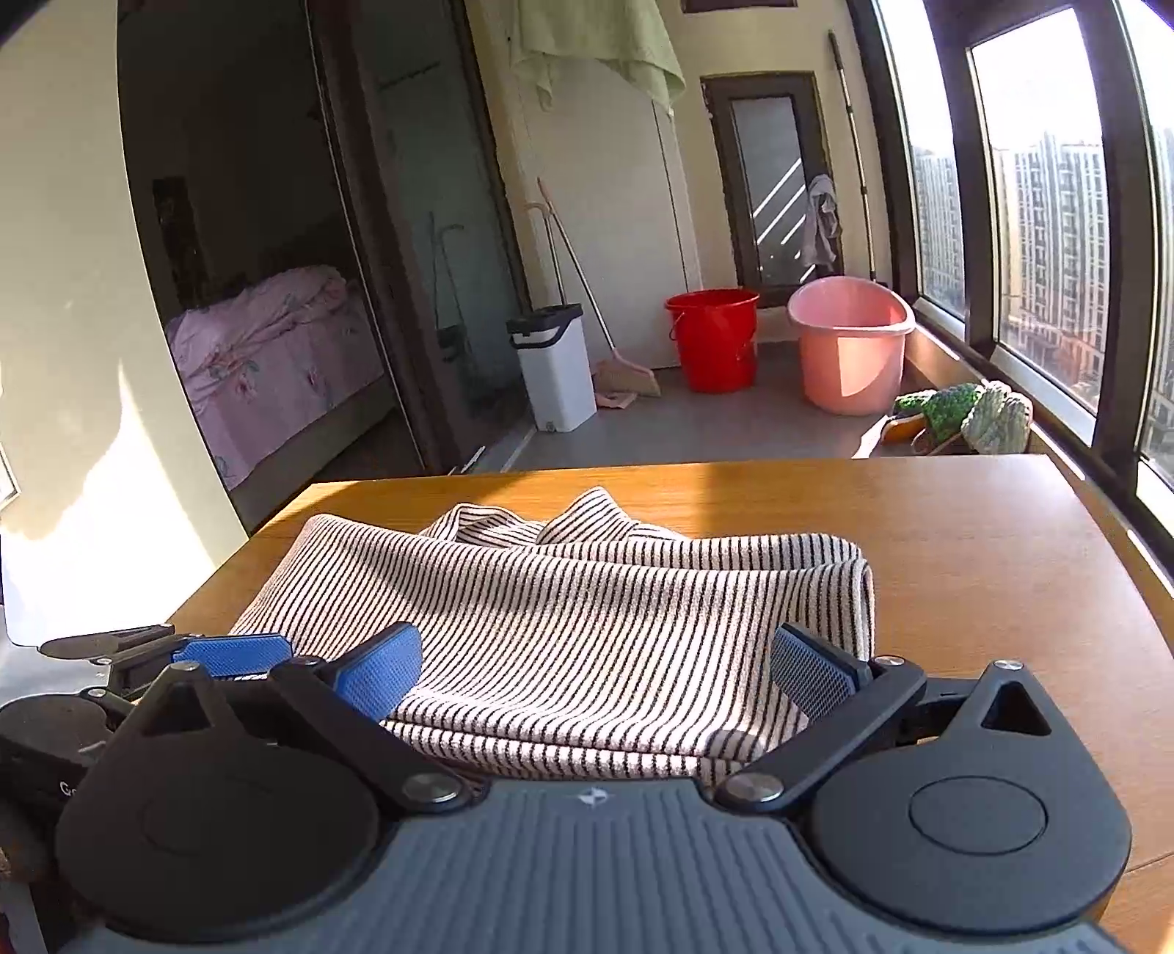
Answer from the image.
How long is the white bin at (548, 339) at its longest point? Roughly is fine. Spell it out.
=> Forty-one centimetres
The striped garment at (593, 643) and the red bucket at (715, 323): which is further from the camera?
=> The red bucket
how far the white bin at (548, 339) from the striped garment at (593, 643)
Roughly is fine. Spell it out.
=> One hundred fifty-seven centimetres
